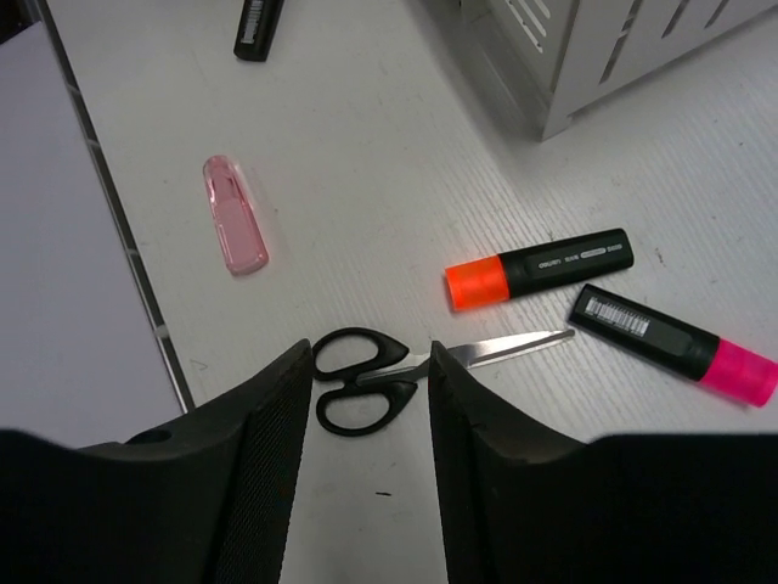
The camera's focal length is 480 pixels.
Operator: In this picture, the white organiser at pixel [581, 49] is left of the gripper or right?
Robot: Right
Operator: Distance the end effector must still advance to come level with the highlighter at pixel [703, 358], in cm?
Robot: Roughly 5.1 centimetres
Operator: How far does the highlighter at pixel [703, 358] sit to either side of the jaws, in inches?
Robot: Right by 6.7 inches
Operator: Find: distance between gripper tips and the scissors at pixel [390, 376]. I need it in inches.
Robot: Roughly 5.4 inches
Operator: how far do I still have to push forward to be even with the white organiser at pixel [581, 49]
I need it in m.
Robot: Roughly 0.147 metres
